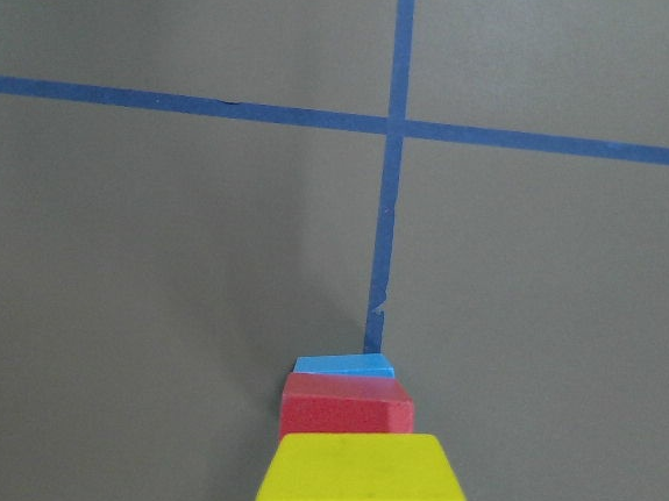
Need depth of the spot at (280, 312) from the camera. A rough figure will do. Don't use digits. twelve inches
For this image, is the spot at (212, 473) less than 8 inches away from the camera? no
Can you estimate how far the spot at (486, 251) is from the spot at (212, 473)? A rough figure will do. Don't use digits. eight inches
